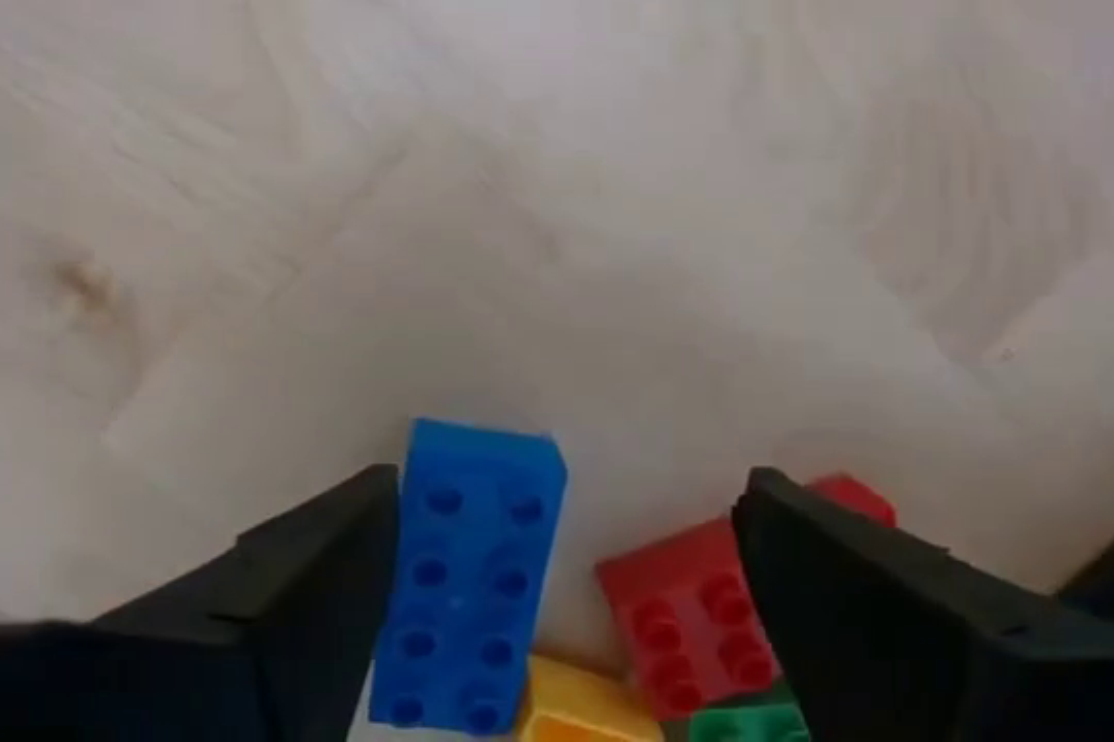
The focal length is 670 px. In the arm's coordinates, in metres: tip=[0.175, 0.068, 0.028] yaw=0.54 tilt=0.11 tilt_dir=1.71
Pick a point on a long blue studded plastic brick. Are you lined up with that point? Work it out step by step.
Long blue studded plastic brick: at (463, 578)
Where the gripper would land: (546, 410)
Error right in the picture ≈ -0.018 m
Error up in the picture ≈ -0.029 m
Picture right, in the arm's axes = (cos(yaw), sin(yaw)) = (cos(0.54), sin(0.54)) = (0.858, 0.514)
Picture up, in the arm's axes = (-sin(yaw), cos(yaw)) = (-0.514, 0.858)
Move = error right × picture right + error up × picture up = -0.018 × (0.858, 0.514) + (-0.029) × (-0.514, 0.858) = (-0.001, -0.034) m
New position = tip + move = (0.175, 0.068) + (-0.001, -0.034) = (0.174, 0.034) m
Distance to move = √((-0.001)² + (-0.034)²) = 0.034 m
Lined up (within 0.02 m)? 0.034 ≥ 0.02, so no
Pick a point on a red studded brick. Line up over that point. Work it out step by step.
Red studded brick: at (694, 617)
Where the gripper would land: (546, 410)
Error right in the picture ≈ 0.031 m
Error up in the picture ≈ -0.040 m
Picture right, in the arm's axes = (cos(yaw), sin(yaw)) = (cos(0.54), sin(0.54)) = (0.858, 0.514)
Picture up, in the arm's axes = (-sin(yaw), cos(yaw)) = (-0.514, 0.858)
Move = error right × picture right + error up × picture up = 0.031 × (0.858, 0.514) + (-0.040) × (-0.514, 0.858) = (0.047, -0.018) m
New position = tip + move = (0.175, 0.068) + (0.047, -0.018) = (0.222, 0.050) m
Distance to move = √(0.047² + (-0.018)²) = 0.050 m
Lined up to begin with (within 0.02 m)? 0.050 ≥ 0.02, so no
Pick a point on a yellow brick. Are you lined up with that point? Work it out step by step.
Yellow brick: at (558, 710)
Where the gripper would land: (546, 410)
Error right in the picture ≈ 0.002 m
Error up in the picture ≈ -0.062 m
Picture right, in the arm's axes = (cos(yaw), sin(yaw)) = (cos(0.54), sin(0.54)) = (0.858, 0.514)
Picture up, in the arm's axes = (-sin(yaw), cos(yaw)) = (-0.514, 0.858)
Move = error right × picture right + error up × picture up = 0.002 × (0.858, 0.514) + (-0.062) × (-0.514, 0.858) = (0.034, -0.052) m
New position = tip + move = (0.175, 0.068) + (0.034, -0.052) = (0.209, 0.016) m
Distance to move = √(0.034² + (-0.052)²) = 0.062 m
Lined up (within 0.02 m)? 0.062 ≥ 0.02, so no
